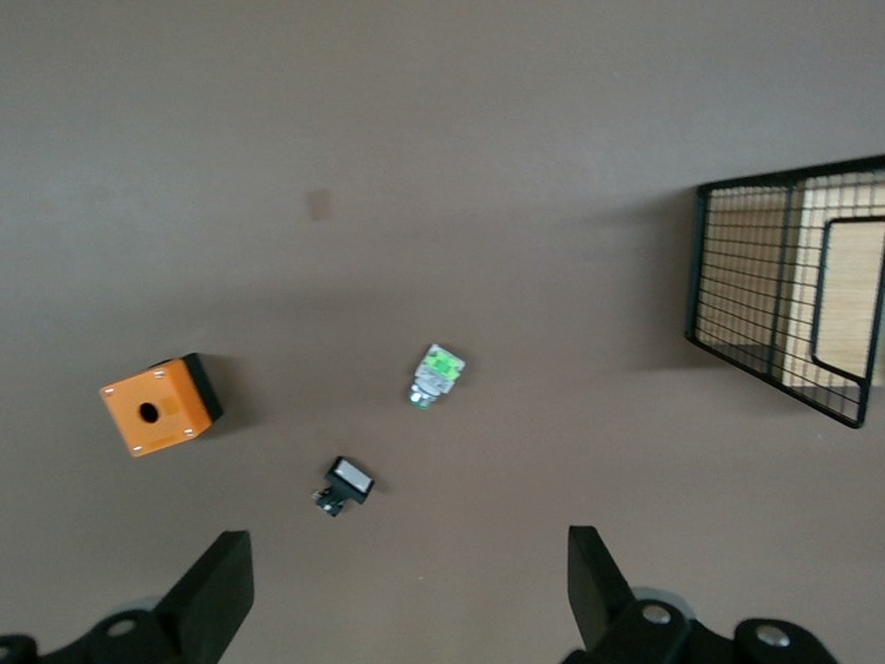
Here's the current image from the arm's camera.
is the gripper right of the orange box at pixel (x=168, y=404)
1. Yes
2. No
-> 1
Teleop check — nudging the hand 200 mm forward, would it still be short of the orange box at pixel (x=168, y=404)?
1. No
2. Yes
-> 2
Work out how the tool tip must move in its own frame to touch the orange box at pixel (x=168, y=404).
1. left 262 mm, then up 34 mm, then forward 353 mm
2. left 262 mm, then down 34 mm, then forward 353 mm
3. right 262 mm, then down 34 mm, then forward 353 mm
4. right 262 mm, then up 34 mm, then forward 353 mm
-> 2
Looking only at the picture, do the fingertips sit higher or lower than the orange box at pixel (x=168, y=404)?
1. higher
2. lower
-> 2
